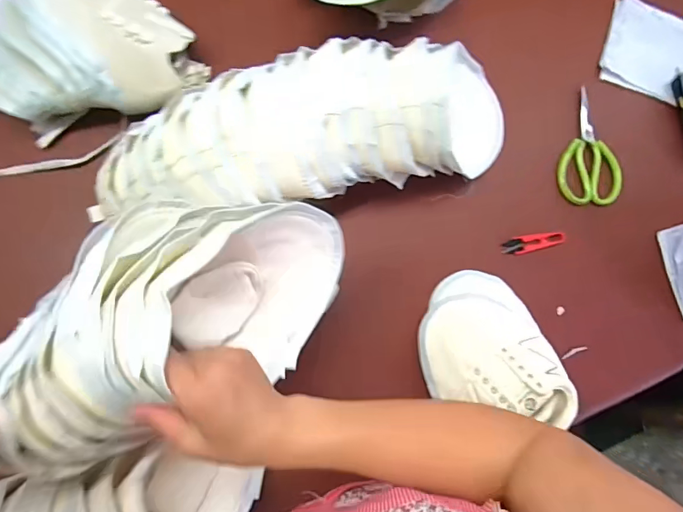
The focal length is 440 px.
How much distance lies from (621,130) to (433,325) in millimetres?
519

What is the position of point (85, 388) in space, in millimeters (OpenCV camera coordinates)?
(-203, 105, 346)

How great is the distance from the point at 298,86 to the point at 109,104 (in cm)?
24.1

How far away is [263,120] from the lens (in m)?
0.488

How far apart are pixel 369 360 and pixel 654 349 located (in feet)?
1.465

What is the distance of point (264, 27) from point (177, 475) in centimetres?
62.3

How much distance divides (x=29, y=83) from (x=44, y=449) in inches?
16.25

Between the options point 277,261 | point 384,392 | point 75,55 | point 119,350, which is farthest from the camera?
point 384,392

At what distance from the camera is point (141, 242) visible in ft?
1.289

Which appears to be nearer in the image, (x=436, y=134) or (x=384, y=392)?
(x=436, y=134)

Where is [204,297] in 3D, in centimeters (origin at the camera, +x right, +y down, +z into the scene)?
(-12.5, 3.7, 39.7)

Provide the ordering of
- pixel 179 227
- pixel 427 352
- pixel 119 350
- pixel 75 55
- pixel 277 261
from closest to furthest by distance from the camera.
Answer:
pixel 119 350 < pixel 179 227 < pixel 277 261 < pixel 75 55 < pixel 427 352

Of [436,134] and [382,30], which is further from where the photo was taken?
[382,30]

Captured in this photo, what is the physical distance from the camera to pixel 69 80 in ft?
1.645

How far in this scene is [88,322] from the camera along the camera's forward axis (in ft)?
1.134

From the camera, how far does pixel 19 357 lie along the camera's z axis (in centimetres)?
36.6

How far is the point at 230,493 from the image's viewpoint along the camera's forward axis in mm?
553

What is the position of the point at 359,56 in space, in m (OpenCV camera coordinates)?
(0.021, -0.239, 0.522)

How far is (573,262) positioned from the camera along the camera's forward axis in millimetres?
852

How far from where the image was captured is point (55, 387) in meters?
0.353

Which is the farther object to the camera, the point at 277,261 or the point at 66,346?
the point at 277,261

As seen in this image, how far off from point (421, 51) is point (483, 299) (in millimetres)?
341

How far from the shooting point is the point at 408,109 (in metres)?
0.517
